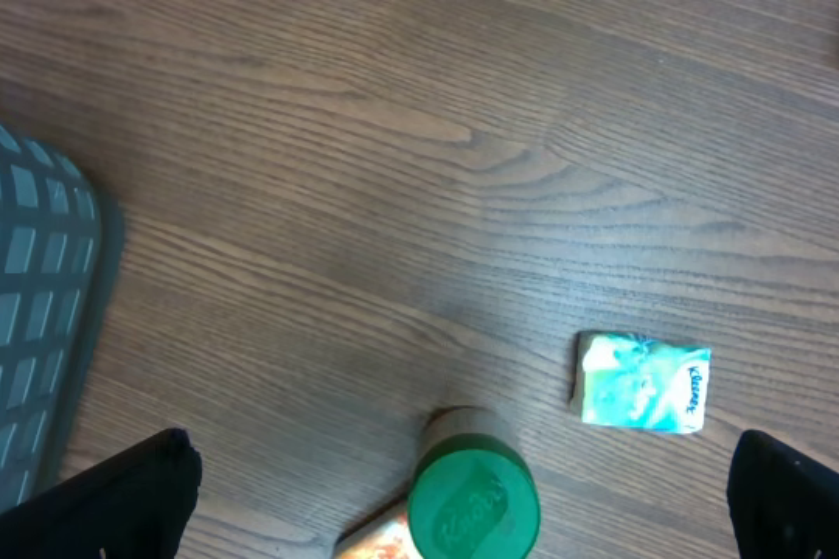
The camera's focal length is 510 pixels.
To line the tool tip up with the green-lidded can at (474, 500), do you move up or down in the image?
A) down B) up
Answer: A
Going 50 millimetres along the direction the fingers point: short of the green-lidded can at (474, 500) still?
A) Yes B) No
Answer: A
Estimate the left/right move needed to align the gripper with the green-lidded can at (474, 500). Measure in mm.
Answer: right by 16 millimetres
